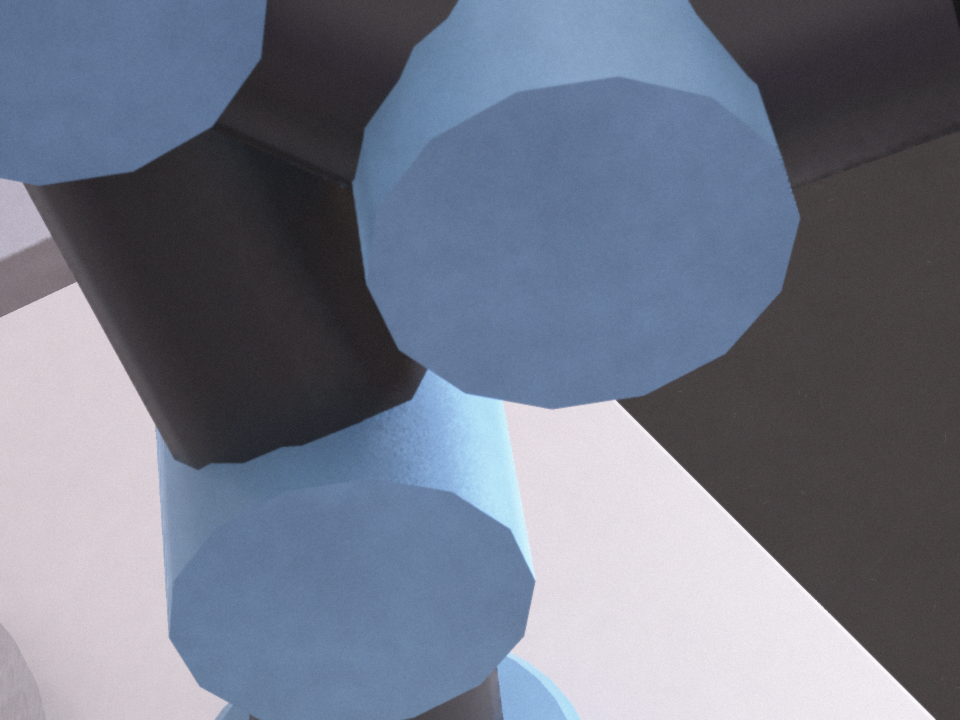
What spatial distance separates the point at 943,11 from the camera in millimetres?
522

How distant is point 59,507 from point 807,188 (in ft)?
4.71

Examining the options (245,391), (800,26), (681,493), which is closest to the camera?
(800,26)

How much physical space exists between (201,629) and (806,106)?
0.17m

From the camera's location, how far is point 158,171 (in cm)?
54.9

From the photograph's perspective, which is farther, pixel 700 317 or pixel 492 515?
pixel 492 515

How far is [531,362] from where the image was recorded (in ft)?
1.77

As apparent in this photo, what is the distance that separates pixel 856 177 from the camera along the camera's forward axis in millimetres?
2227

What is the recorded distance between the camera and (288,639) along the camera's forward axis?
622 mm

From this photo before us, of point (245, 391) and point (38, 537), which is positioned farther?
point (38, 537)

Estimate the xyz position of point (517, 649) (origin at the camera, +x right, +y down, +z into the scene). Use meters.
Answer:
(0.010, 0.075, 0.790)

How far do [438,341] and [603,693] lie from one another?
0.26 m

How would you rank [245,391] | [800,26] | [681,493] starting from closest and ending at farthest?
[800,26], [245,391], [681,493]

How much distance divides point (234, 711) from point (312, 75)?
0.842ft

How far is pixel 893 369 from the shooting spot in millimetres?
2080

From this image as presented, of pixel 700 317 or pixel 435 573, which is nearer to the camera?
pixel 700 317

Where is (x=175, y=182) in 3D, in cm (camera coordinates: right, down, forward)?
(-5.5, -3.2, 55.2)

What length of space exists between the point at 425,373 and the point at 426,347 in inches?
3.51

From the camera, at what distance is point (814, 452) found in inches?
79.91

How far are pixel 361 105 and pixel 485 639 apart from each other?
0.15 meters

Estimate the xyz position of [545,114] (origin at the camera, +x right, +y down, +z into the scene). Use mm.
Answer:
(11, -40, 500)

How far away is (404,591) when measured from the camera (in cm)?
61.6

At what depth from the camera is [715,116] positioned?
1.657 ft
